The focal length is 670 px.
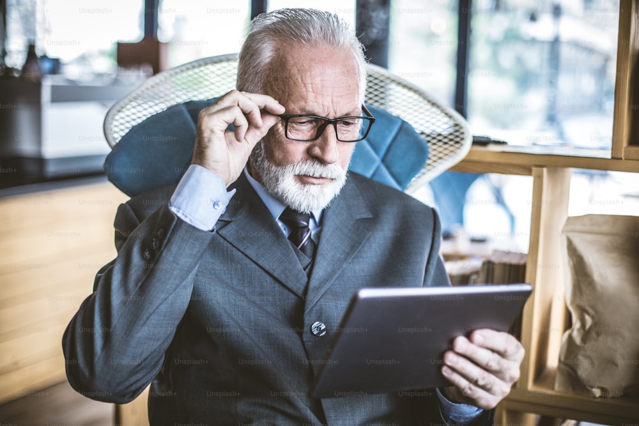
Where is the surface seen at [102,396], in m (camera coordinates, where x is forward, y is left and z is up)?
(1.34, 0.43, -0.37)

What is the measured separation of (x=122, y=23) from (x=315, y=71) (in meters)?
4.79

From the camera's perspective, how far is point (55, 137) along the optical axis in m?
3.17

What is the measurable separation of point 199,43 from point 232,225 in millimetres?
4850

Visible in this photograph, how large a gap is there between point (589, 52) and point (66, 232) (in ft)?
12.9

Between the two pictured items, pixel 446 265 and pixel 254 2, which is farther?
pixel 254 2

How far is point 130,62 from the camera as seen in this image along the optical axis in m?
4.60

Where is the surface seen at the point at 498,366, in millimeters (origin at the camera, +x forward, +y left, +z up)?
(1229, -326, -280)

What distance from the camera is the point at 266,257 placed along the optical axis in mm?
1427

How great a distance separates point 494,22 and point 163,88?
4022mm

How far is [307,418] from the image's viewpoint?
1.35 metres

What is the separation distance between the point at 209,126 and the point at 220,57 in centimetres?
50

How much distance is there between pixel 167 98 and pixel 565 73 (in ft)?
13.3

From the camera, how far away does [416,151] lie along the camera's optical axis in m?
1.80

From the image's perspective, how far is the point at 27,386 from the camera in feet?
9.73

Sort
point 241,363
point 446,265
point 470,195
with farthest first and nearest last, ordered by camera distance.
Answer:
1. point 470,195
2. point 446,265
3. point 241,363

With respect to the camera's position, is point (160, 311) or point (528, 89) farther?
point (528, 89)

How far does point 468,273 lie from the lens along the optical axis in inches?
81.7

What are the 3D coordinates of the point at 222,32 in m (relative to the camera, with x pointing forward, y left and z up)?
(5.84, 0.84, 1.56)

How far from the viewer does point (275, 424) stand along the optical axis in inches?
53.6

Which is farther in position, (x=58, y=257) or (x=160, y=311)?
(x=58, y=257)

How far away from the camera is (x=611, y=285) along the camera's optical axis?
1.67m

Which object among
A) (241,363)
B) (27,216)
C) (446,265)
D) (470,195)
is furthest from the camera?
(470,195)
